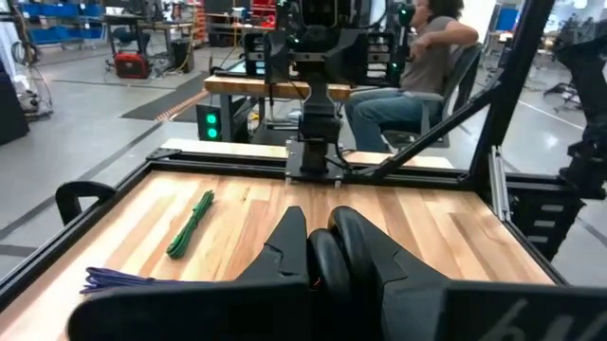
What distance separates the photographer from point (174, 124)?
10.617ft

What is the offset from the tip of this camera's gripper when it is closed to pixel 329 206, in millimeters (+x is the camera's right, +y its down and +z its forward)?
(36, 47, 485)

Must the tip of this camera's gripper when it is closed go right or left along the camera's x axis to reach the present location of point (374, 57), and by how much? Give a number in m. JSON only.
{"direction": "right", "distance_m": 0.075}

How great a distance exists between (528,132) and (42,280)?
14.167ft

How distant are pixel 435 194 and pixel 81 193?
2.248 ft

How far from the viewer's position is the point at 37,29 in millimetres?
4634

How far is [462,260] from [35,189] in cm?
258.5

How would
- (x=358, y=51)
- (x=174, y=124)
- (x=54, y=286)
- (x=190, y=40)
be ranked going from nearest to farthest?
(x=358, y=51)
(x=54, y=286)
(x=174, y=124)
(x=190, y=40)

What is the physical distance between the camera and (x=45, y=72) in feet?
15.117

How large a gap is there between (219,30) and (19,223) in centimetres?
455.4

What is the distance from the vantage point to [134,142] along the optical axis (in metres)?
2.775

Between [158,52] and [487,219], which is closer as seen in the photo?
[487,219]

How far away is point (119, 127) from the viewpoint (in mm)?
3082

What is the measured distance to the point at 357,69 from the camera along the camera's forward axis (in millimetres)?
368

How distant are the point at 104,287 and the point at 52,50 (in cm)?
654.4

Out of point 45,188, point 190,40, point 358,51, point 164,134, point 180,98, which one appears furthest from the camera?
point 190,40

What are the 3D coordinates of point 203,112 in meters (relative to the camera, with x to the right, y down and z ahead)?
(-0.771, -0.459, 2.317)

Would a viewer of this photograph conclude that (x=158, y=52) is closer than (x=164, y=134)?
No

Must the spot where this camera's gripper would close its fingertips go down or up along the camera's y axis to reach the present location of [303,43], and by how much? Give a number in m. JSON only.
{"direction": "up", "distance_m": 0.182}

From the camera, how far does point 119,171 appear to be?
2.306 meters

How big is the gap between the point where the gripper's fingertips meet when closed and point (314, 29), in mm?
340

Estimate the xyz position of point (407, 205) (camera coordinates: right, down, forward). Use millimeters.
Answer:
(203, 64, 613)

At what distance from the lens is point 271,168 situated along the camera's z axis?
69.4 cm

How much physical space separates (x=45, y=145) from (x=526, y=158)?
171.36 inches

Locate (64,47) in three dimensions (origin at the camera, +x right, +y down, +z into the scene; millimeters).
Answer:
(-4093, -2122, 5146)

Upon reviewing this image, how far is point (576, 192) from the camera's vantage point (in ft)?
2.160

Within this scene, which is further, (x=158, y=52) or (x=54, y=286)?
(x=158, y=52)
